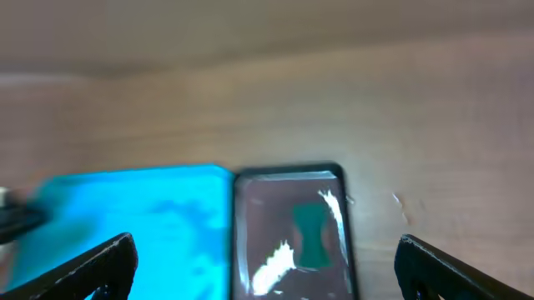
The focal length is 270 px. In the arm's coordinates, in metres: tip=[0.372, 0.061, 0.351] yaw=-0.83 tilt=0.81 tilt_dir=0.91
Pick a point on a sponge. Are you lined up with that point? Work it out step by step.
Sponge: pixel (310, 227)
Spot straight below the gripper: (304, 251)
Error right in the picture ≈ 0.011 m
Error up in the picture ≈ 0.037 m
Picture right, in the arm's axes = (cos(yaw), sin(yaw)) = (cos(-0.83), sin(-0.83)) = (0.675, -0.738)
Picture up, in the arm's axes = (-sin(yaw), cos(yaw)) = (0.738, 0.675)
Move = error right · picture right + error up · picture up = 0.011 · (0.675, -0.738) + 0.037 · (0.738, 0.675) = (0.035, 0.017) m
Goal = tip + move = (0.372, 0.061) + (0.035, 0.017) = (0.407, 0.078) m
Length of the move = √(0.035² + 0.017²) = 0.039 m
Lined up (within 0.02 m)? 0.039 ≥ 0.02, so no
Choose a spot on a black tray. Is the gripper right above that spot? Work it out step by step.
Black tray: pixel (249, 233)
Spot straight below the gripper: (304, 251)
Error right in the picture ≈ -0.090 m
Error up in the picture ≈ 0.028 m
Picture right, in the arm's axes = (cos(yaw), sin(yaw)) = (cos(-0.83), sin(-0.83)) = (0.675, -0.738)
Picture up, in the arm's axes = (-sin(yaw), cos(yaw)) = (0.738, 0.675)
Move = error right · picture right + error up · picture up = -0.090 · (0.675, -0.738) + 0.028 · (0.738, 0.675) = (-0.040, 0.085) m
Goal = tip + move = (0.372, 0.061) + (-0.040, 0.085) = (0.332, 0.146) m
Length of the move = √((-0.040)² + 0.085²) = 0.094 m
Lined up (within 0.02 m)? 0.094 ≥ 0.02, so no
